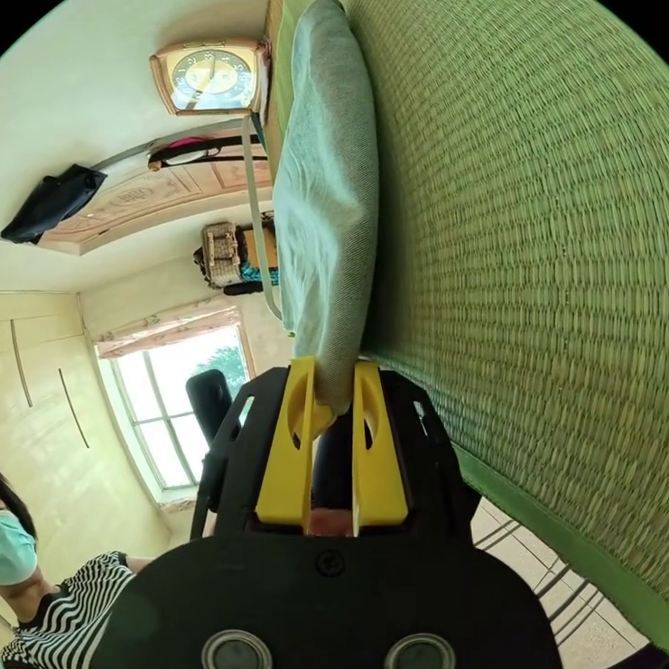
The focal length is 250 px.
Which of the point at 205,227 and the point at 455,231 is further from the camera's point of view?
the point at 205,227

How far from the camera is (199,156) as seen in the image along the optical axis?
2.865ft

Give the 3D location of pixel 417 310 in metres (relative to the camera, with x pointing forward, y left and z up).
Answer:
(0.133, -0.045, 0.014)

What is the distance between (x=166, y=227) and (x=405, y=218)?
2.094m

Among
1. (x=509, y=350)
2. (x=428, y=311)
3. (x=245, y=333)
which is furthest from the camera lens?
(x=245, y=333)

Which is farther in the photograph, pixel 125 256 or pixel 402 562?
pixel 125 256

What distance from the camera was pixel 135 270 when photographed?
221.8cm

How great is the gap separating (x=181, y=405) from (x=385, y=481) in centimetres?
344.2

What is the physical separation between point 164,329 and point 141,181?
5.853 ft

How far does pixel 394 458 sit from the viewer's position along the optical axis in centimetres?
6.9

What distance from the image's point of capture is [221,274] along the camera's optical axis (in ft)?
6.261

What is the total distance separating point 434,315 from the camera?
119 mm

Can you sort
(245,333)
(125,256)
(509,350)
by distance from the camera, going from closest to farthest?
(509,350), (125,256), (245,333)

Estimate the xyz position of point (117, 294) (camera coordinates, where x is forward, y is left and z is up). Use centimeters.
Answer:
(223.3, 241.8, 53.3)

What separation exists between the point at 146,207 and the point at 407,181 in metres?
1.935

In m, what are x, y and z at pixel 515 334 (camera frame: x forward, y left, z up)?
(0.075, -0.063, 0.002)

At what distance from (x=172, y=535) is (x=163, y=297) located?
3615 millimetres

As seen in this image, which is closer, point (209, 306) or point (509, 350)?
point (509, 350)

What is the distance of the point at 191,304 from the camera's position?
2.426 metres

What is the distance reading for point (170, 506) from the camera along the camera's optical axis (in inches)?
104.20

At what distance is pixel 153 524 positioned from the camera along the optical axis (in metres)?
2.416

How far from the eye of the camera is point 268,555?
0.039m

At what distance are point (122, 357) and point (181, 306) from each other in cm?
118.7
